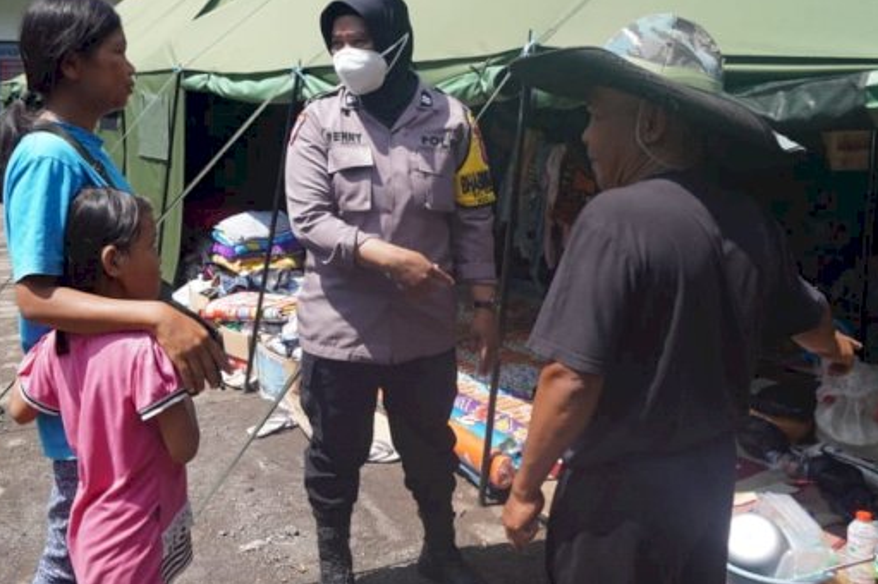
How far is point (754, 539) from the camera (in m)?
2.545
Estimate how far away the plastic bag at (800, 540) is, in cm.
260.4
